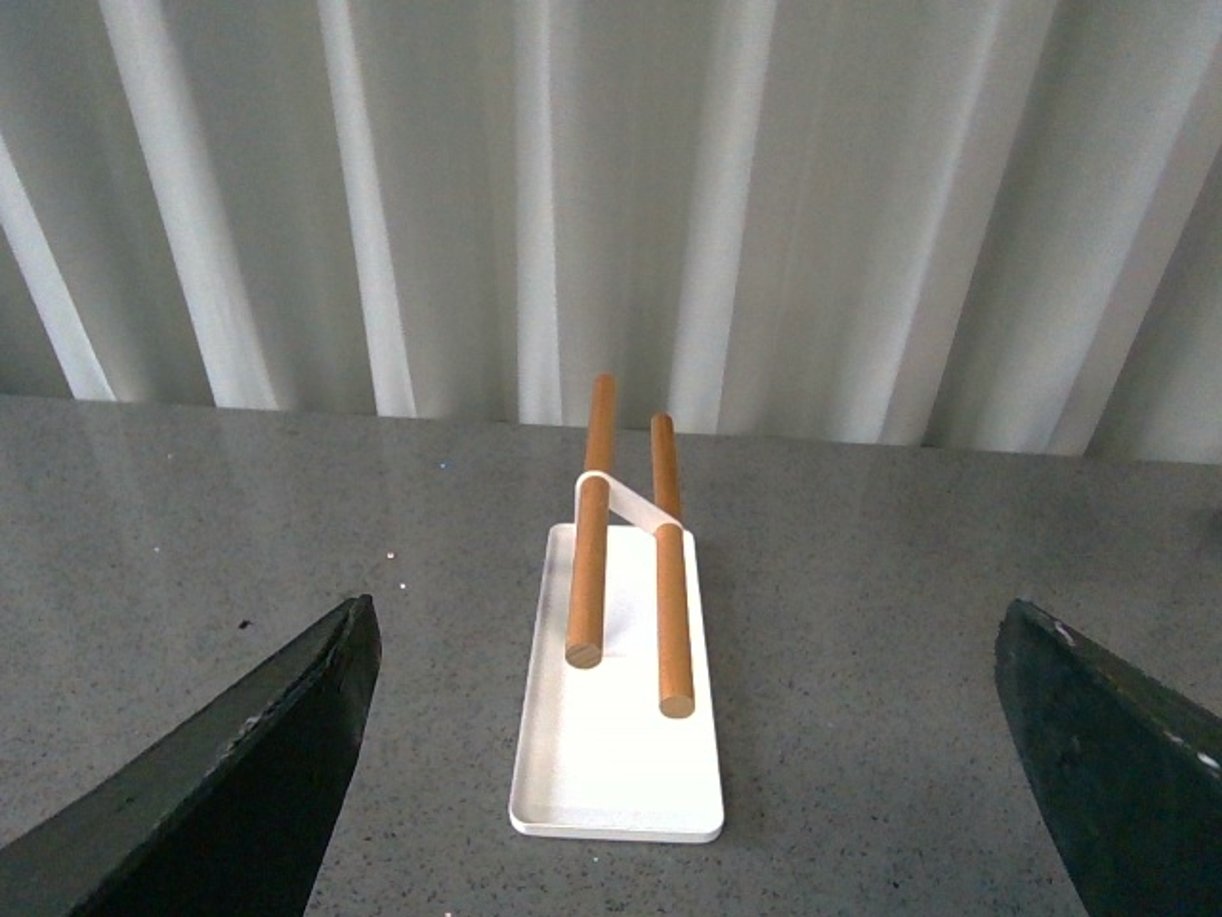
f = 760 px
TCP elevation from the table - 11 inches
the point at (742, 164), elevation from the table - 10 inches
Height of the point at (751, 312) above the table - 5 inches
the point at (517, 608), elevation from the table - 0 inches
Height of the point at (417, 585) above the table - 0 inches
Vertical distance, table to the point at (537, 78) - 12 inches
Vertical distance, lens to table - 13 inches
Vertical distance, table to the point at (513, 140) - 10 inches
